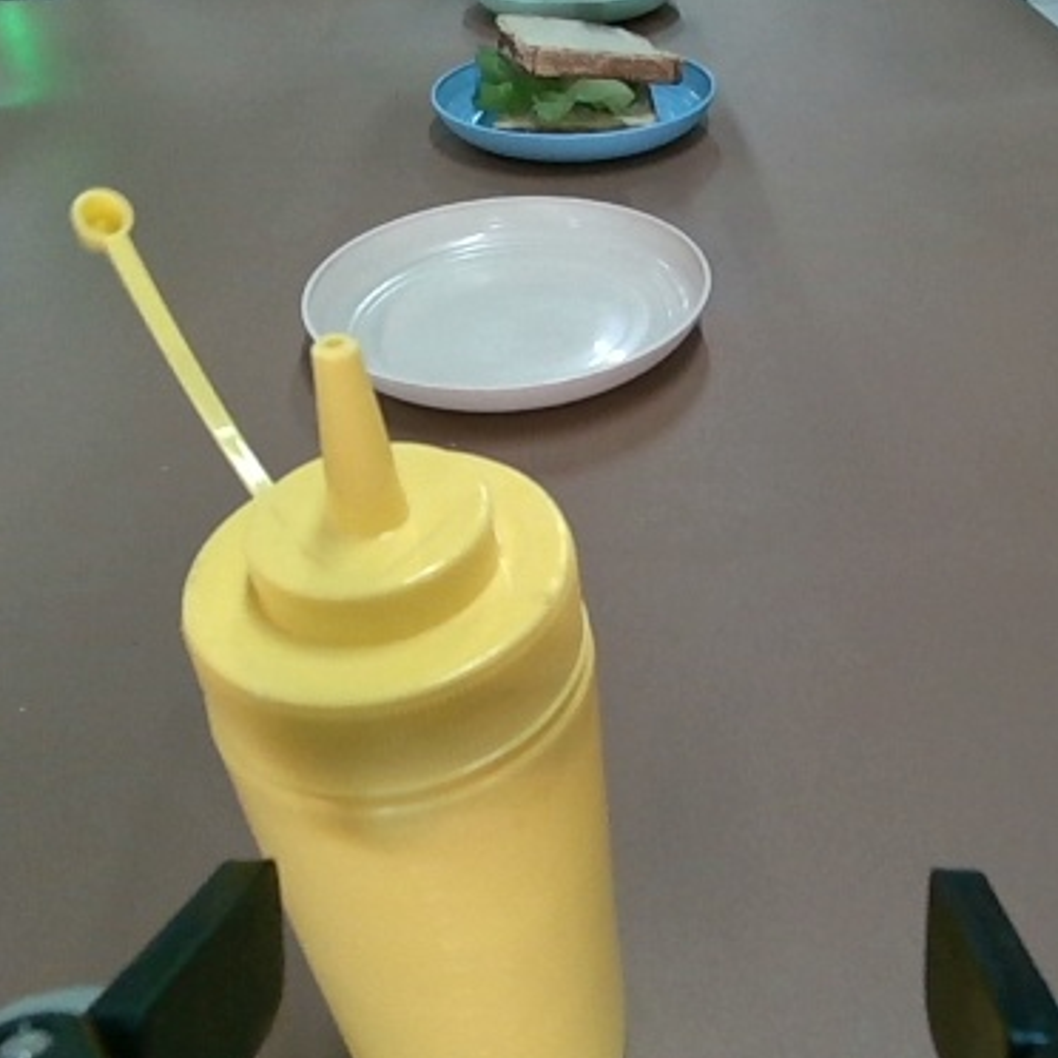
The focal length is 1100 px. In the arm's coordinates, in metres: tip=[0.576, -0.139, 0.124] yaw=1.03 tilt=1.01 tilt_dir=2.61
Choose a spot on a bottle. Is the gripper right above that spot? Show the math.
Bottle: at (385, 627)
Going straight down, the gripper lands: below the image
Error right in the image: about -0.031 m
Error up in the image: about 0.019 m
Image right, in the arm's axes = (cos(yaw), sin(yaw)) = (cos(1.03), sin(1.03)) = (0.515, 0.857)
Image up, in the arm's axes = (-sin(yaw), cos(yaw)) = (-0.857, 0.515)
Move = error right * image right + error up * image up = -0.031 * (0.515, 0.857) + 0.019 * (-0.857, 0.515) = (-0.032, -0.017) m
New position = tip + move = (0.576, -0.139) + (-0.032, -0.017) = (0.544, -0.156) m
Distance to move = sqrt((-0.032)^2 + (-0.017)^2) = 0.036 m
Lined up (within 0.02 m)? 0.036 >= 0.02, so no
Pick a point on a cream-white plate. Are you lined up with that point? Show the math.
Cream-white plate: at (499, 302)
Going straight down, the gripper lands: below the image
Error right in the image: about -0.081 m
Error up in the image: about 0.409 m
Image right, in the arm's axes = (cos(yaw), sin(yaw)) = (cos(1.03), sin(1.03)) = (0.515, 0.857)
Image up, in the arm's axes = (-sin(yaw), cos(yaw)) = (-0.857, 0.515)
Move = error right * image right + error up * image up = -0.081 * (0.515, 0.857) + 0.409 * (-0.857, 0.515) = (-0.392, 0.141) m
New position = tip + move = (0.576, -0.139) + (-0.392, 0.141) = (0.184, 0.002) m
Distance to move = sqrt((-0.392)^2 + 0.141^2) = 0.417 m
Lined up (within 0.02 m)? 0.417 >= 0.02, so no
